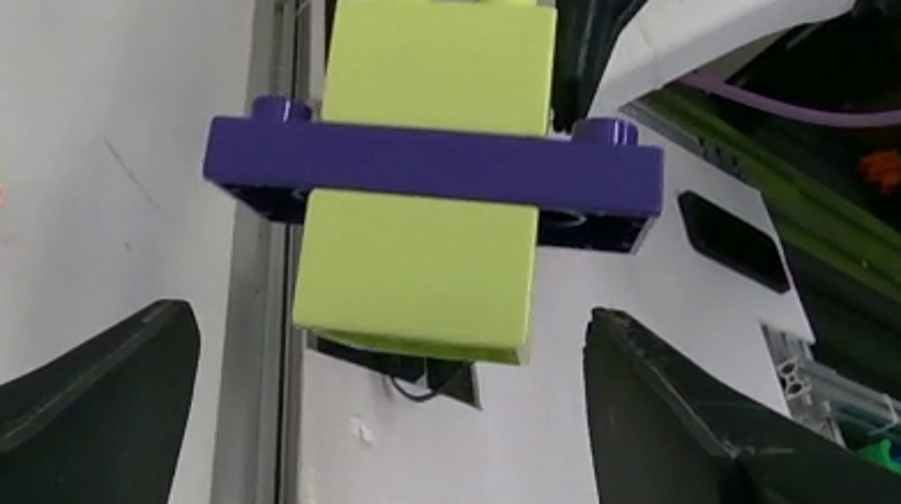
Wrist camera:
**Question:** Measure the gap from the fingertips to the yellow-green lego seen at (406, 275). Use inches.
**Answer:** 1

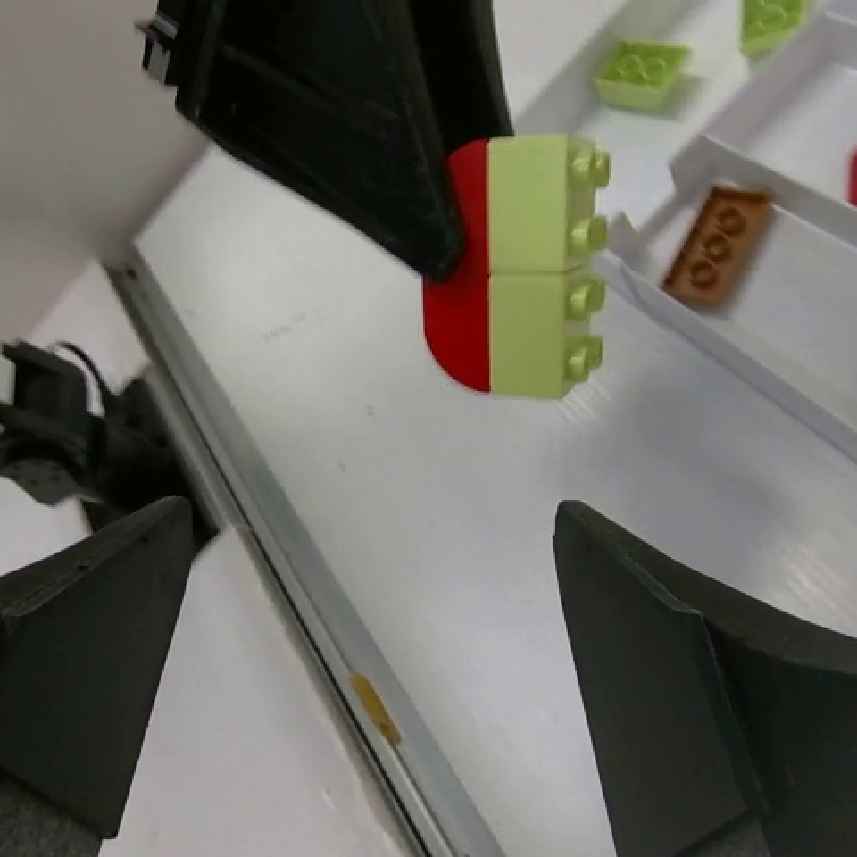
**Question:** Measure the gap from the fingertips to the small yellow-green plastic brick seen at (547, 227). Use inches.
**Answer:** 3

